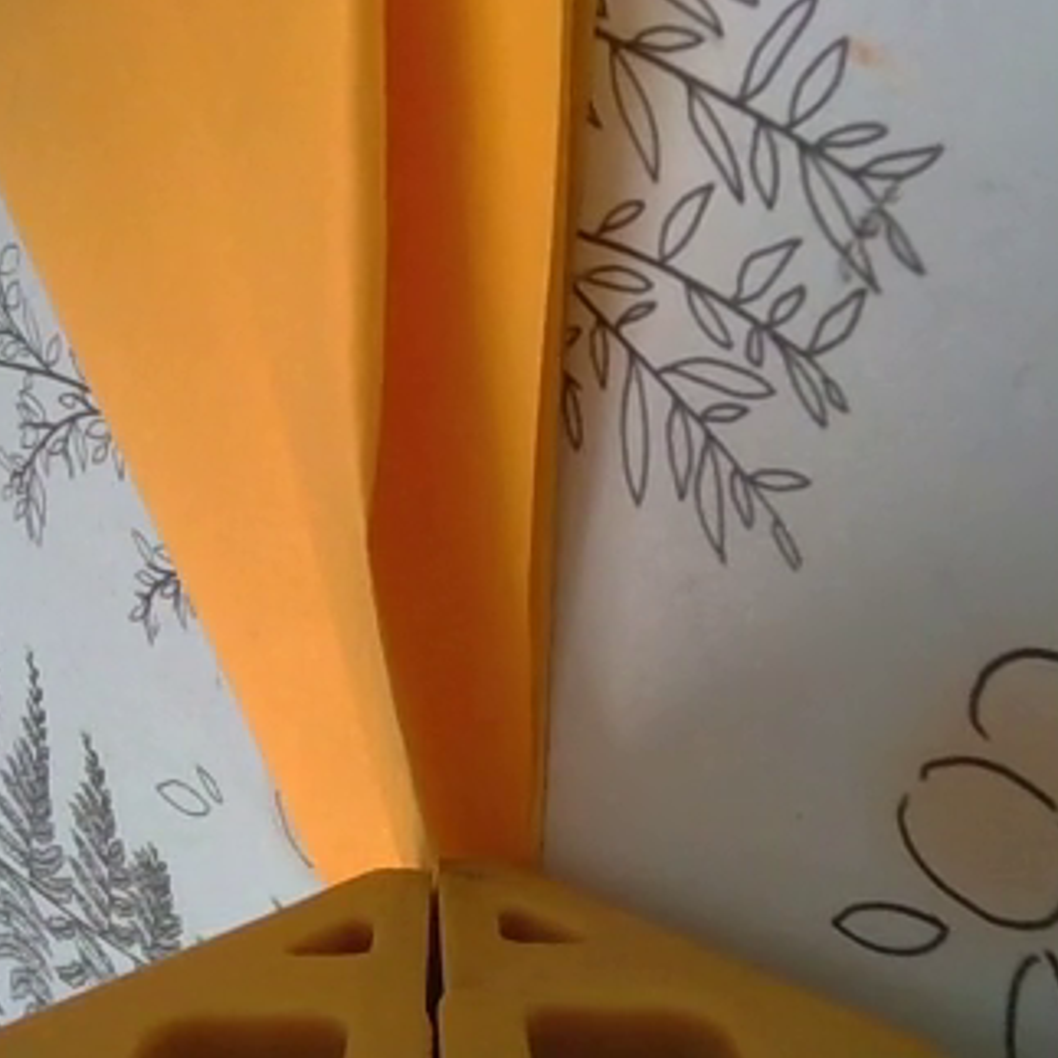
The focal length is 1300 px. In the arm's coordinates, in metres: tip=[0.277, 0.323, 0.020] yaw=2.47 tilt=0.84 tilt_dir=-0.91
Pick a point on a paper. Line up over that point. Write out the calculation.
Paper: pixel (1033, 54)
Going straight down, the gripper lands at: (494, 896)
Offset right in the image ≈ 0.033 m
Offset up in the image ≈ 0.060 m
Image right, in the arm's axes = (cos(yaw), sin(yaw)) = (cos(2.47), sin(2.47)) = (-0.783, 0.622)
Image up, in the arm's axes = (-sin(yaw), cos(yaw)) = (-0.622, -0.783)
Move = offset right · image right + offset up · image up = 0.033 · (-0.783, 0.622) + 0.060 · (-0.622, -0.783) = (-0.063, -0.026) m
Goal = tip + move = (0.277, 0.323) + (-0.063, -0.026) = (0.214, 0.297) m
Distance to move = √((-0.063)² + (-0.026)²) = 0.068 m
Lined up before moving (within 0.02 m)? 0.068 ≥ 0.02, so no
